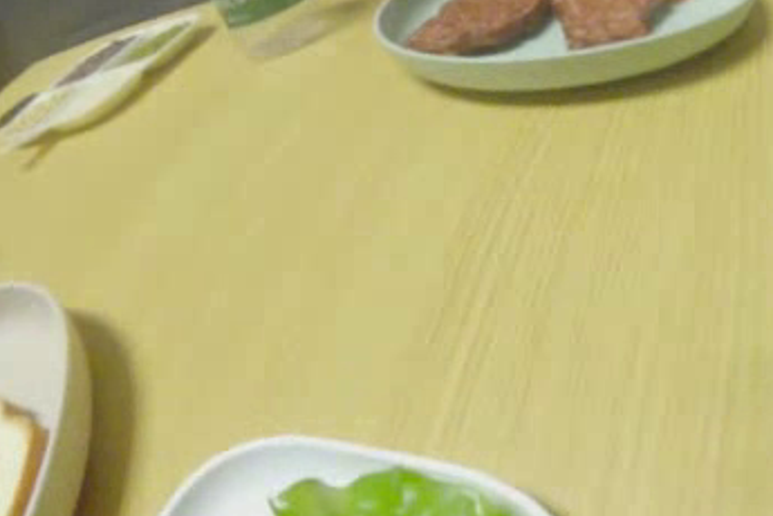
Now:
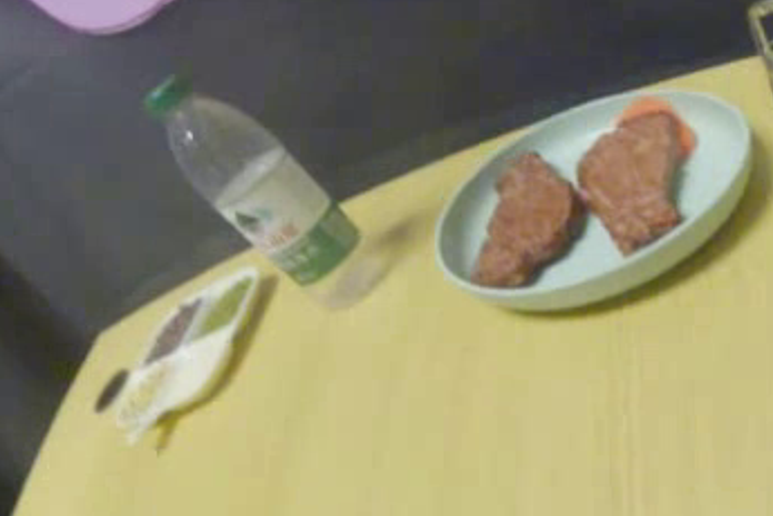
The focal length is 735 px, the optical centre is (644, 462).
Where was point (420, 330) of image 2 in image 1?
[327, 87]
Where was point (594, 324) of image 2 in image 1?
[510, 114]
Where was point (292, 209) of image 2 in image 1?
out of view
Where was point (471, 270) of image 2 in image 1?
[405, 37]
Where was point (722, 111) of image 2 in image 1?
out of view
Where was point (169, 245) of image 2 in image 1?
out of view
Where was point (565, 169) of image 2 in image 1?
out of view
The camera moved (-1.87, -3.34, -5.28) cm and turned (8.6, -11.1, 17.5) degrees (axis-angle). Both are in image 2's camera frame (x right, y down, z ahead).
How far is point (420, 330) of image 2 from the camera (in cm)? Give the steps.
In image 1: (327, 87)
Lens distortion: too large to triangulate
Depth by eye ≈ 44.7 cm
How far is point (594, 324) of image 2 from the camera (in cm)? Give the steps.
In image 1: (510, 114)
Lens distortion: too large to triangulate
Depth by eye ≈ 39.0 cm
